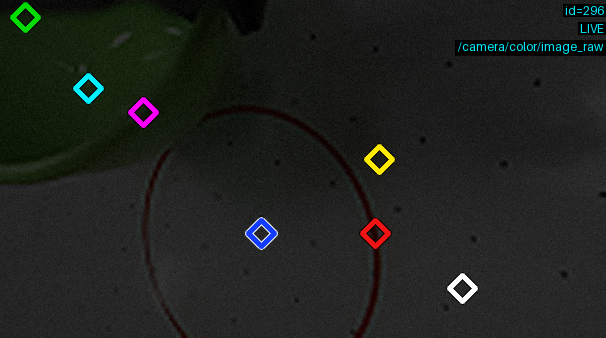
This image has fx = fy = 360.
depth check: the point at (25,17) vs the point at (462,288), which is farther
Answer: The point at (25,17)
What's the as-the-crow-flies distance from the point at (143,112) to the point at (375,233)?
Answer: ~8.8 centimeters
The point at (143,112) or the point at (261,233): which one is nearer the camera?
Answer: The point at (143,112)
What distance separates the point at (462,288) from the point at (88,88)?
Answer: ~17.3 centimeters
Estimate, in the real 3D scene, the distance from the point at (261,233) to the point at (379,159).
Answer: ~6.2 centimeters
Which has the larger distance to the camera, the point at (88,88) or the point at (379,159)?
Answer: The point at (88,88)
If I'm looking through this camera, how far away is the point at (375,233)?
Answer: ~13.1 centimeters
